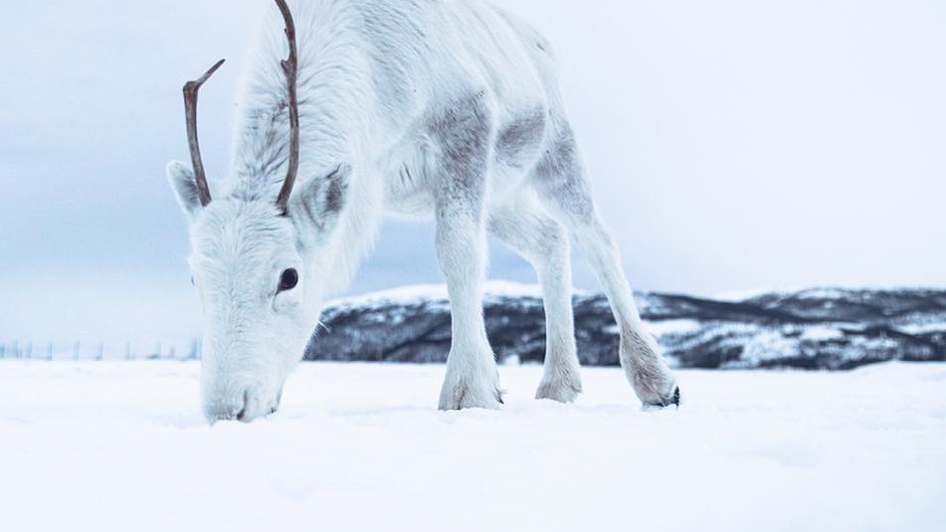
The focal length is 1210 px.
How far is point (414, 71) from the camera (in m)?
1.926
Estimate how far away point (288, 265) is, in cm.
166.2
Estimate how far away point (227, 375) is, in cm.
158.5
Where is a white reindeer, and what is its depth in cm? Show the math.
Pixel: (397, 152)
Edges: (204, 76), (674, 385)
Apparent size = sqrt((674 - 204)^2 + (385 - 76)^2) = 562 px
Physical size ≈ 90.0 cm
Depth = focal length * physical size / apparent size = 1210 * 90.0 / 562 = 193.8 cm
